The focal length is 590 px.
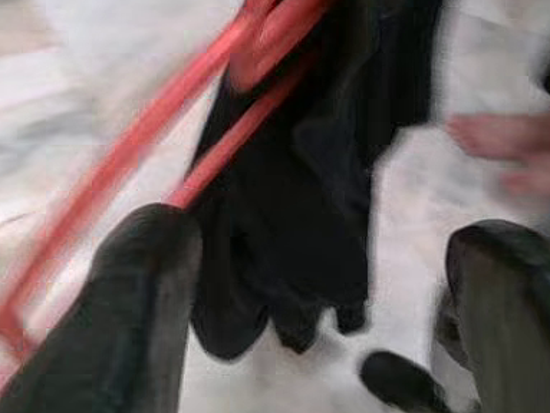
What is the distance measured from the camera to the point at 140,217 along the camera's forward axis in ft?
0.360

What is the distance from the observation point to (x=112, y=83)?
3.296 ft

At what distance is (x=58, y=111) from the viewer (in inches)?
38.36

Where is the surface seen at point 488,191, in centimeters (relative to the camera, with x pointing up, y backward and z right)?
(2.7, -102.1, 37.6)

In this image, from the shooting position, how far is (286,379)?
0.820m

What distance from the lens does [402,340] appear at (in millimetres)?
884

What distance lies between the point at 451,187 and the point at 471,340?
3.107 feet

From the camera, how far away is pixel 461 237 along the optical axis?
0.107 m

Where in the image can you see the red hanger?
(247, 42)

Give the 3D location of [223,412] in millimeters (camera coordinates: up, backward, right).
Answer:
(-280, -787, -71)

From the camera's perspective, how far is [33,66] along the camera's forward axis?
101.2 cm

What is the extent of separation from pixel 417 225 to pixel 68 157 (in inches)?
22.76

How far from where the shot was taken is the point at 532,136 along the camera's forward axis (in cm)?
100.7
